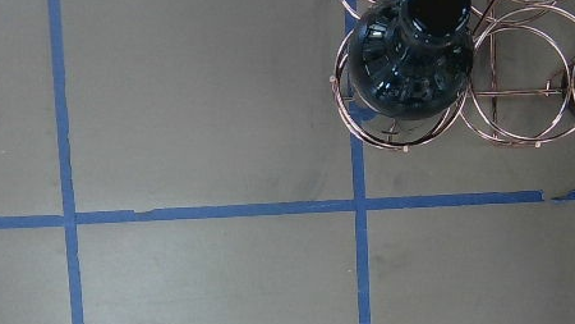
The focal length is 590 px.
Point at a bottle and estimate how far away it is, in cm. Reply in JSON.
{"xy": [410, 42], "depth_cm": 24.9}
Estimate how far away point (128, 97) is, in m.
0.49
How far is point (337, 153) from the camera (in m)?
0.49
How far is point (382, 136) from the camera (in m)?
0.49
